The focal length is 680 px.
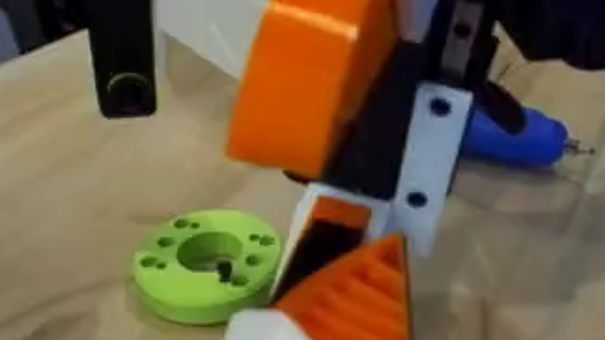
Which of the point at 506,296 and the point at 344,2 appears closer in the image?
the point at 344,2

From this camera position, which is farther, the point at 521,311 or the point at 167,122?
the point at 167,122

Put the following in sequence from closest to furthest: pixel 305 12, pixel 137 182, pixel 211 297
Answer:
pixel 305 12 → pixel 211 297 → pixel 137 182

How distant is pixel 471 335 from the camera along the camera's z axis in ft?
1.235

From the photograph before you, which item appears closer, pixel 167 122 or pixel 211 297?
pixel 211 297

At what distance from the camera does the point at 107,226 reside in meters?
0.480

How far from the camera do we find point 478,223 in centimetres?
46.6

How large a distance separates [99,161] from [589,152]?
38.9cm

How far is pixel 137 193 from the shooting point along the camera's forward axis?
513 mm

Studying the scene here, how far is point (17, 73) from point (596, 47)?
1.797 ft

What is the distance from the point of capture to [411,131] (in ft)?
0.760

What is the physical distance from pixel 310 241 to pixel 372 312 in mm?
61

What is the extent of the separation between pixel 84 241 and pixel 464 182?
0.881ft

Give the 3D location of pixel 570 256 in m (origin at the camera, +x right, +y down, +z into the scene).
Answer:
(0.178, 0.057, 0.430)

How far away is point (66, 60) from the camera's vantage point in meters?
0.708

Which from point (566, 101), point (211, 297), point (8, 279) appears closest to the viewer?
point (211, 297)

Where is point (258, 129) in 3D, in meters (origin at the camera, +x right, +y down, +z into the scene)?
(-0.009, -0.008, 0.146)

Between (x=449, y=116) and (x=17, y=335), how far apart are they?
28.8 centimetres

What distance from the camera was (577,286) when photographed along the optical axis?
1.328 feet

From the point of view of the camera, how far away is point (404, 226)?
0.790 feet

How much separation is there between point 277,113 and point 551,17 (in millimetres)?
195

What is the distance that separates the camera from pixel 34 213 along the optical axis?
495 millimetres

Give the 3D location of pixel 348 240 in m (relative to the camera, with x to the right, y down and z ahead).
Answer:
(0.015, 0.023, 0.226)
